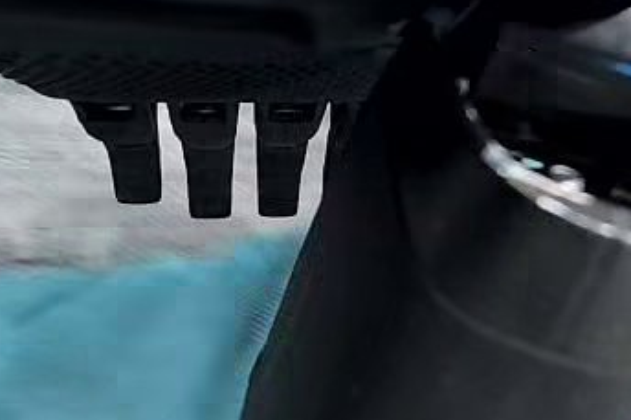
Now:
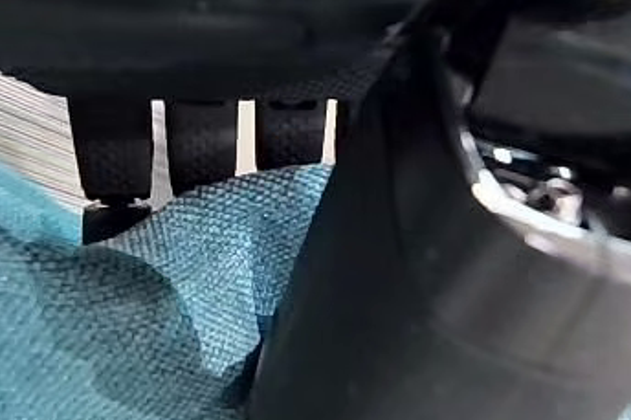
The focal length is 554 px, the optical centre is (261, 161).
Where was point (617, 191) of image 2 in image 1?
on the gripper
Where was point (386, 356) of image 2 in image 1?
on the gripper
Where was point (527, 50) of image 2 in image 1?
on the gripper
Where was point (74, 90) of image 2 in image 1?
on the gripper
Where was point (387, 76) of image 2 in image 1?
on the gripper
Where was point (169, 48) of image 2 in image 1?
on the gripper
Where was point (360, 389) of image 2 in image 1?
on the gripper
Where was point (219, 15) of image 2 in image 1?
on the gripper
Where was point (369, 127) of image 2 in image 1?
on the gripper
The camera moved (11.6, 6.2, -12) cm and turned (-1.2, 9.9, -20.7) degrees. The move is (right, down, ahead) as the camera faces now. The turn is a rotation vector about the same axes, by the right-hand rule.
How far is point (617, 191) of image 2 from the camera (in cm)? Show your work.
Same point in image 1: it moves with the camera, so can't triangulate
Depth: about 6.5 cm
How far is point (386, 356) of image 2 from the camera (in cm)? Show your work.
Same point in image 1: it moves with the camera, so can't triangulate
Depth: about 6.4 cm
